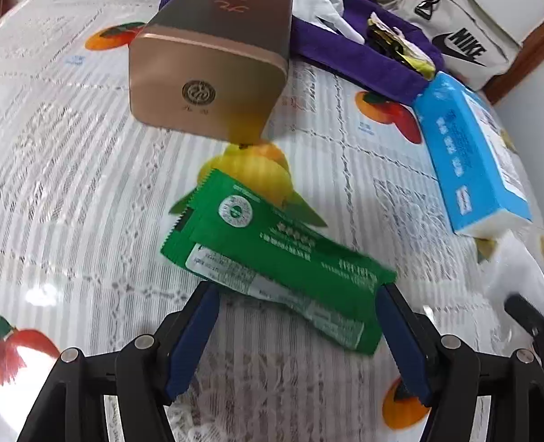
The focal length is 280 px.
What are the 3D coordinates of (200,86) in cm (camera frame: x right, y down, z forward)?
(-3.7, -6.6, 12.4)

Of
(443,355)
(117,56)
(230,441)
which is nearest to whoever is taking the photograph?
(443,355)

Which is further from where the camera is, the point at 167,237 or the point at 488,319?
the point at 488,319

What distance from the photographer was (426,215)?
19.7 cm

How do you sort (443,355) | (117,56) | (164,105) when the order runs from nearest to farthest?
(443,355) → (164,105) → (117,56)

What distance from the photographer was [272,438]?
0.340 feet

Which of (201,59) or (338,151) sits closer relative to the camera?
(201,59)

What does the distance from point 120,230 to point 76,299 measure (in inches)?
1.58

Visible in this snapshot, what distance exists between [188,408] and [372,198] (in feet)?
0.556

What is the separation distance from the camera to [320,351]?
130 millimetres

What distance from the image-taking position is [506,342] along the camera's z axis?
0.572 feet

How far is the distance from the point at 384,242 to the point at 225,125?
0.123 m

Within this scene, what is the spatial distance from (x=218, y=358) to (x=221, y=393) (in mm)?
17

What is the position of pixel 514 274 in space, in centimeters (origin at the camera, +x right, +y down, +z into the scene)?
(18.2, 4.3, 14.9)

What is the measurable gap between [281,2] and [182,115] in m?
0.103

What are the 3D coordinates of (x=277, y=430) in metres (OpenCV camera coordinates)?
(0.000, 0.101, 0.106)

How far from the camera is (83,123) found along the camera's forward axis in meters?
0.133

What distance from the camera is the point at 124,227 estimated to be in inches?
4.79

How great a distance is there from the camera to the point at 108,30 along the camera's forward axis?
16.7 centimetres

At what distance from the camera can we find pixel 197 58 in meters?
0.109

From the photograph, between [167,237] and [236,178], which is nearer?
[167,237]

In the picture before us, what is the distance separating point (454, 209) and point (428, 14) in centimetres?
36.2

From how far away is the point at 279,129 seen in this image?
0.180 meters
